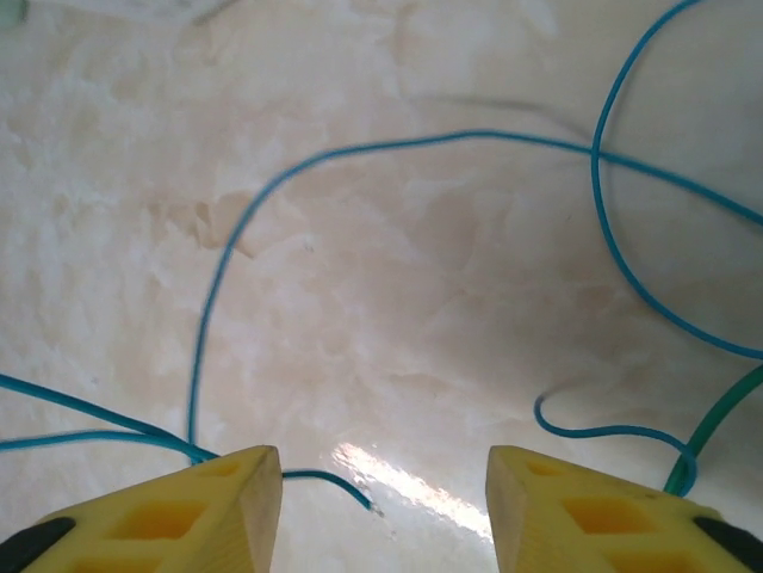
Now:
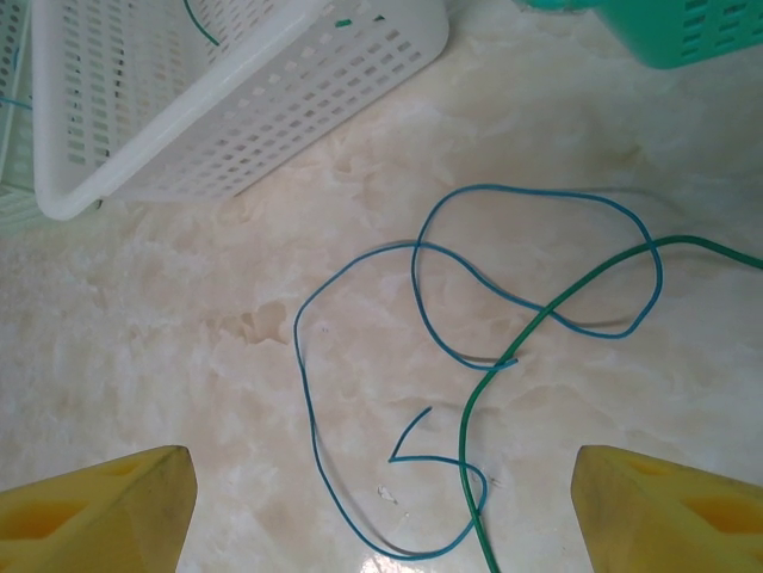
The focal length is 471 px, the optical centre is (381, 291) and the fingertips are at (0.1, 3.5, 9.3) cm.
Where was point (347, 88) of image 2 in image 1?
out of view
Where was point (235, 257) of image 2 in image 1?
[193, 118]
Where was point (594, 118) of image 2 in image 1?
out of view
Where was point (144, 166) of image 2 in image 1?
out of view
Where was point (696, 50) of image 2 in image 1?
out of view
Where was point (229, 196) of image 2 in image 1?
[191, 21]
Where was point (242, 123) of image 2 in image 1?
out of view
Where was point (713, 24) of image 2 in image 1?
out of view
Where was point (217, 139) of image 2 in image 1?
out of view
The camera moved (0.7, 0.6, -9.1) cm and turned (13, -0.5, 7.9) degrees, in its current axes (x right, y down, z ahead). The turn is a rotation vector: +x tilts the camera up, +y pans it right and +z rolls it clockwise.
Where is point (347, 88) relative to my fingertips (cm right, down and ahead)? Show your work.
In image 1: out of view, so can't triangulate
Estimated depth ≈ 24.7 cm
Right of the camera = (x − centre x) × depth ÷ focal length = (347 − 381) × 24.7 ÷ 471 = -1.8 cm
Down from the camera = (y − centre y) × depth ÷ focal length = (88 − 291) × 24.7 ÷ 471 = -10.6 cm
From the fingertips = (right, down, depth) − fingertips = (-1.8, -10.6, 24.7) − (0.1, 3.5, 9.3) = (-1.9, -14.1, 15.4) cm
If I closed now, would that point be between the fingertips? no
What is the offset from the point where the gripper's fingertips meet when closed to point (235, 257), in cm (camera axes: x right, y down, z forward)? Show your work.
In image 1: (193, 118)
Lens distortion: small
Corrected for the turn = (193, 118) rotated by (-13, 0.5, -7.9) degrees = (193, 257)
Shift in x = 193 − 235 = -42 px
Pixels from centre = 193 − 381 = -188 px
Depth = (focal length × move right − pixels from centre × move ahead) ÷ shift = (471 × 0.7 − (-188) × (-9.1)) ÷ (-42) = (329.7 − 1710.8) ÷ (-42) = -1381.1 ÷ (-42) = 32.9 cm
Right of the camera = (x − centre x) × depth ÷ focal length = (235 − 381) × 32.9 ÷ 471 = -10.2 cm
Down from the camera = (y − centre y) × depth ÷ focal length = (257 − 291) × 32.9 ÷ 471 = -2.4 cm
From the fingertips = (right, down, depth) − fingertips = (-10.2, -2.4, 32.9) − (0.1, 3.5, 9.3) = (-10.3, -5.9, 23.6) cm
If I closed now, would that point be between the fingertips? no
